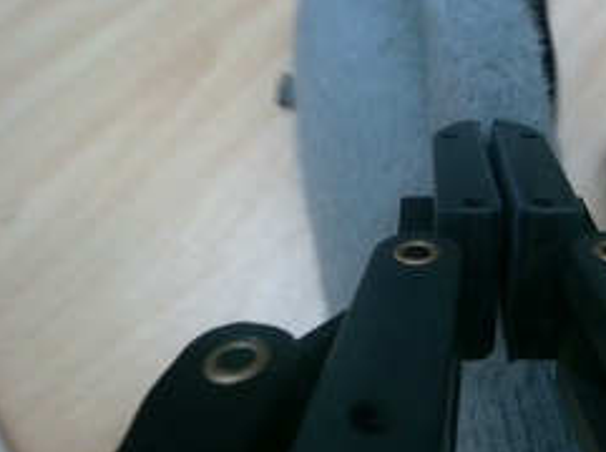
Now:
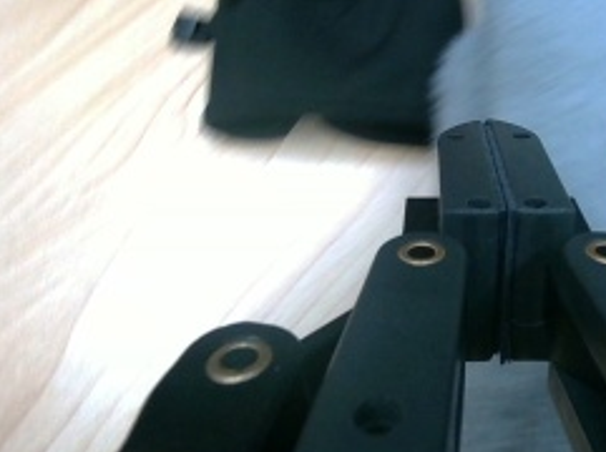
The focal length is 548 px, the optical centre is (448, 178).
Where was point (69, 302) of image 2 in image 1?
hidden
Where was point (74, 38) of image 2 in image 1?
[194, 106]
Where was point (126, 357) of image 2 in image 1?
hidden
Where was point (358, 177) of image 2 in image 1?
hidden
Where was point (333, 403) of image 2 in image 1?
on the gripper
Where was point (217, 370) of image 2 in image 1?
on the gripper
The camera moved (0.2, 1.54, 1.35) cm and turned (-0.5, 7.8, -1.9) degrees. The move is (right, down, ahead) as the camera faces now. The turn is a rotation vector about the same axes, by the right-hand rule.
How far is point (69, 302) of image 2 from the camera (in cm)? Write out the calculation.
In image 1: hidden, so can't triangulate
Estimated depth ~ 16.5 cm
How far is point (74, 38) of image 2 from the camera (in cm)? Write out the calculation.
In image 1: (194, 106)
Lens distortion: small
Without the rotation = (194, 106) rotated by (0.5, -7.8, 1.9) degrees = (99, 85)
Shift in y = 85 - 38 = 47 px
Pixels from centre = 85 - 178 = -93 px
Depth = (focal length * move down - pixels from centre * move ahead) / shift = (548 * 1.54 - (-93) * 1.35) / 47 = (843.92 - (-125.55)) / 47 = 969.47 / 47 = 20.6 cm
